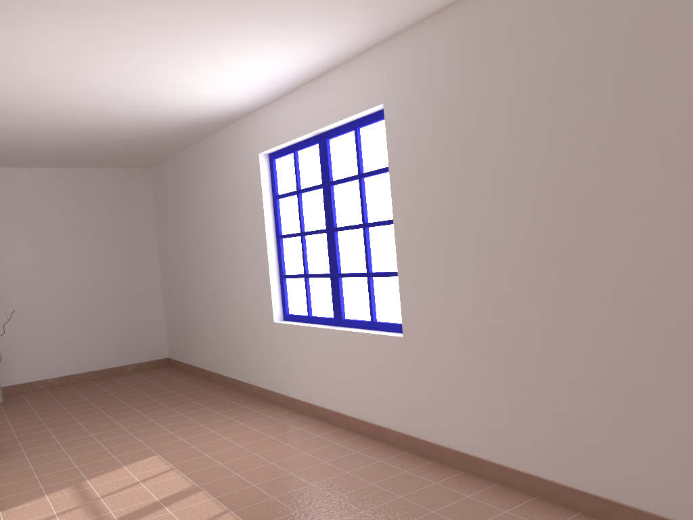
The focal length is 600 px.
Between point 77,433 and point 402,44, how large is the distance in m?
3.83

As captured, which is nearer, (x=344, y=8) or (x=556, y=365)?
(x=556, y=365)

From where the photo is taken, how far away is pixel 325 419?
451 centimetres

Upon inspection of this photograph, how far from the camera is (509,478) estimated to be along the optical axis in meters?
3.06

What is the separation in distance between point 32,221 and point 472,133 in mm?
5592

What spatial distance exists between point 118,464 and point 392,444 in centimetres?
179

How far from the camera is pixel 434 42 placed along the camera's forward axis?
10.7ft

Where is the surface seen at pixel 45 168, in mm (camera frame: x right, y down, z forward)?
(-3443, -1049, 6868)

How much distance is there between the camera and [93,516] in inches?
124

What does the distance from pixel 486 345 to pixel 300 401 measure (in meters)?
2.11

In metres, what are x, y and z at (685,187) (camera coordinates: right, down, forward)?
(1.26, -0.27, 2.24)

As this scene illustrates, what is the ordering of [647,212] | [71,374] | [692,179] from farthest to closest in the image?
[71,374] > [647,212] > [692,179]

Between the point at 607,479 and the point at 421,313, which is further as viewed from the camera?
the point at 421,313

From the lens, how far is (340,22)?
324 centimetres

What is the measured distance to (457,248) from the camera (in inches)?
127

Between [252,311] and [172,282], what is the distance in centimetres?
216

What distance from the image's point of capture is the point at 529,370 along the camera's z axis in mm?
2906

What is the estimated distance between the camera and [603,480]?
8.61 ft

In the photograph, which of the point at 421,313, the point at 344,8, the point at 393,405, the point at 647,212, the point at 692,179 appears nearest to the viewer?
the point at 692,179

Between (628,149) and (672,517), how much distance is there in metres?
1.47

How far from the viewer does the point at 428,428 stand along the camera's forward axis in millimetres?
3562

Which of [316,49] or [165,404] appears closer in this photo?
[316,49]

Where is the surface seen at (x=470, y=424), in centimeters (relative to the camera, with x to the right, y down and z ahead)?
(67, 90, 327)
